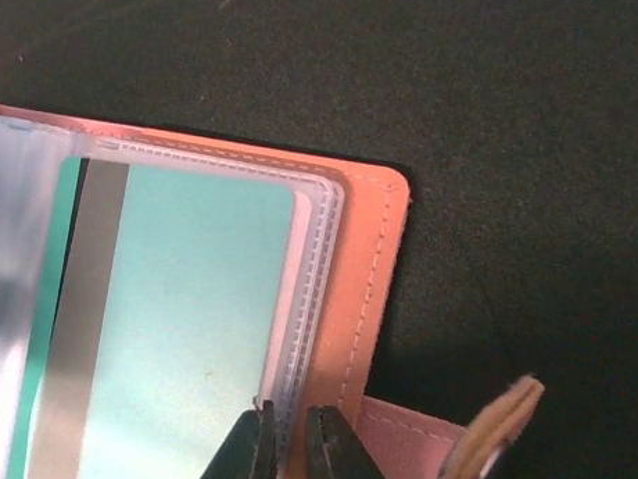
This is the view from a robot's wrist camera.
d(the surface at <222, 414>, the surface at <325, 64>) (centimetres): 6.9
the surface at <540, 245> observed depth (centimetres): 9.3
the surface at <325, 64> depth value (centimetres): 10.6
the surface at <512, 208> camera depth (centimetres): 9.4
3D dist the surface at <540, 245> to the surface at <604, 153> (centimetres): 1.7
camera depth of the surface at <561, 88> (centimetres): 9.3
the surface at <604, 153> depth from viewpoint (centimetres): 9.1
